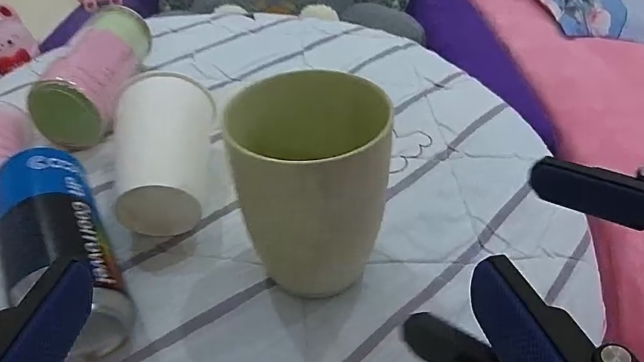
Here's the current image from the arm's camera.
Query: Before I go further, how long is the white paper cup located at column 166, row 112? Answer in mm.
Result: 104
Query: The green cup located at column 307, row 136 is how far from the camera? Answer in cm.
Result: 24.3
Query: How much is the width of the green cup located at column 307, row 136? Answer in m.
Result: 0.067
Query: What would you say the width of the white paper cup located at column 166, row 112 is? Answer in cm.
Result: 5.6
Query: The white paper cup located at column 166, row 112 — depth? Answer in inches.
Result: 10.8
